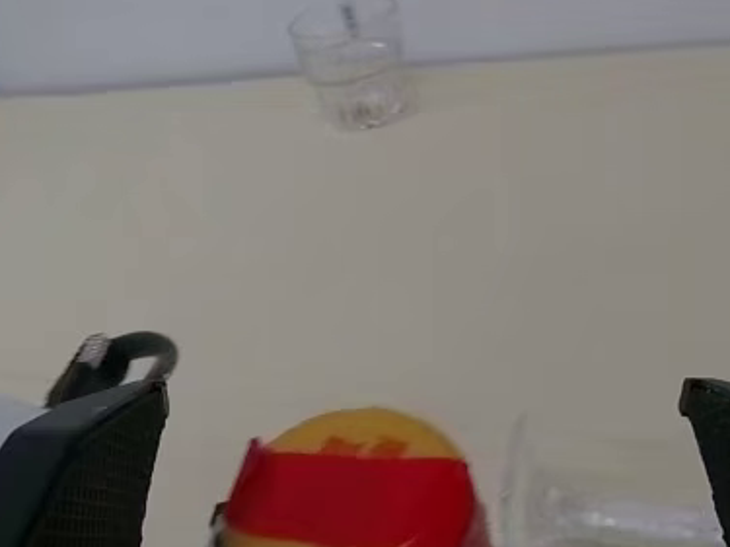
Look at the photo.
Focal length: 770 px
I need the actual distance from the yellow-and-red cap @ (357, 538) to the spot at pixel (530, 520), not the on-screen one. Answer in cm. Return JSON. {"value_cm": 23.6}
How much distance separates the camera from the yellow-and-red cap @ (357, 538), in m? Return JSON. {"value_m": 0.080}
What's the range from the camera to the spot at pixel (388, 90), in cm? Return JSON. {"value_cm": 59.2}
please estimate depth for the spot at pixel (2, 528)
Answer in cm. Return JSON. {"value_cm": 6.1}
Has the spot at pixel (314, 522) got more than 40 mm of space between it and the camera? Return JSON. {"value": true}
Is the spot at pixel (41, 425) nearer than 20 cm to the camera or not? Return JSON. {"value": true}
